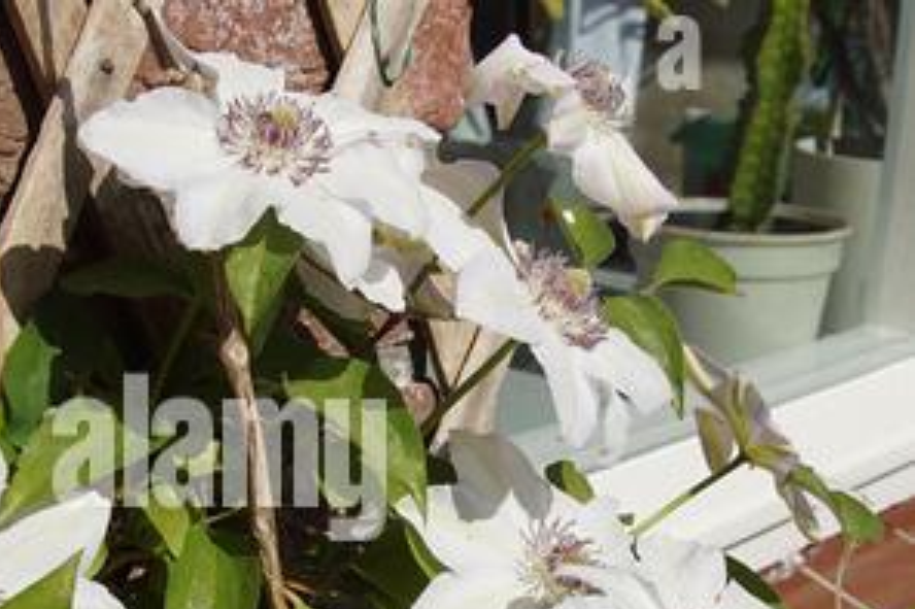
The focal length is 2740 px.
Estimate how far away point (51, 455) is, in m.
1.084
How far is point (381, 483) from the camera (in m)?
1.090
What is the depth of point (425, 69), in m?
1.254
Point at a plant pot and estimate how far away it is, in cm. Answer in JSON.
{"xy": [758, 279], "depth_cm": 223.7}
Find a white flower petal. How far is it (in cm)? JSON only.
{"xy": [159, 137], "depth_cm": 103.3}
